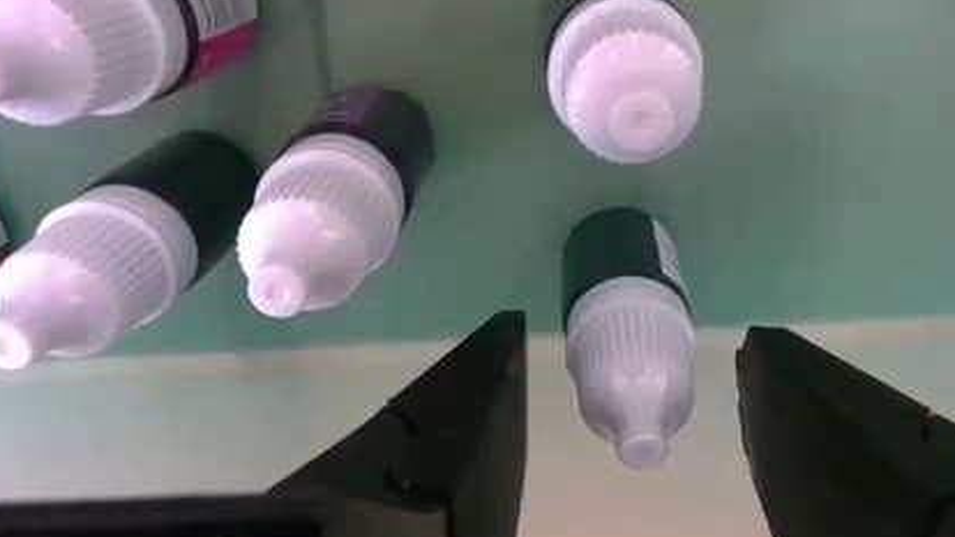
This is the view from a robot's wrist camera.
(1) Measuring how far the small whitish bottle @ [340, 187] is from the small white-capped bottle @ [626, 305], with the tape's end hooked on the small whitish bottle @ [340, 187], which way does the tape run across the photo: left or right?
Solution: right
(2) Suppose a tracker confused the two and placed the small whitish bottle @ [340, 187] at the small white-capped bottle @ [626, 305]'s location. In the image, is its error toward the left or right?
Solution: right
